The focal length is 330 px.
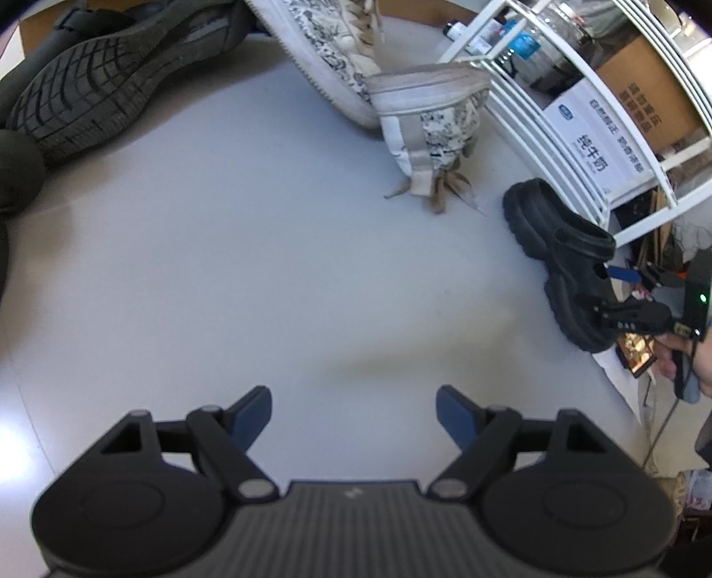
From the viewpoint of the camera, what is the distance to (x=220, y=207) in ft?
0.827

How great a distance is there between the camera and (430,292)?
0.316 metres

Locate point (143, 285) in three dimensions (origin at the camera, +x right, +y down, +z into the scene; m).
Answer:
(-0.159, -0.022, 0.212)

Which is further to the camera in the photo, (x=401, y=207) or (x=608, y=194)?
(x=608, y=194)

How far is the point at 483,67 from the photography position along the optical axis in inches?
20.54

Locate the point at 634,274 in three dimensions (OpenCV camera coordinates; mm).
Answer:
(393, -56, 337)

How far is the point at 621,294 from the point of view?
0.540 meters

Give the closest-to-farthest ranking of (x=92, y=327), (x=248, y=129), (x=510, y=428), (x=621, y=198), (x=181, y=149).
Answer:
(x=510, y=428) → (x=92, y=327) → (x=181, y=149) → (x=248, y=129) → (x=621, y=198)

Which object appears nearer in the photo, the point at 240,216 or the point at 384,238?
the point at 240,216

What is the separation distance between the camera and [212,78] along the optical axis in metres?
0.288

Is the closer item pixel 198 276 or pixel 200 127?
pixel 198 276

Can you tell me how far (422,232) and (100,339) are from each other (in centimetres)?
31.1

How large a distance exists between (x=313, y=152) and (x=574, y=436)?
1.056 feet

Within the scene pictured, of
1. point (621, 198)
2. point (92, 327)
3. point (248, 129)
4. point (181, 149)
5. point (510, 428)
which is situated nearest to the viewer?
point (510, 428)

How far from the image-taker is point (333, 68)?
0.840ft

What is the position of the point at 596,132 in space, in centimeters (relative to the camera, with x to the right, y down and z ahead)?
(53.6, -40.2, 50.2)

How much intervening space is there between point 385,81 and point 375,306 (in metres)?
0.199

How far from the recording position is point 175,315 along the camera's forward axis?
0.218 m

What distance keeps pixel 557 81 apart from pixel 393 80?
853mm

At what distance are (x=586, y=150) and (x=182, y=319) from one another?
0.827 meters

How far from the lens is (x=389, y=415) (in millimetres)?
266

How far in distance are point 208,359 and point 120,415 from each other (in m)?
0.081

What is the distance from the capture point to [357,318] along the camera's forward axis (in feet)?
0.908
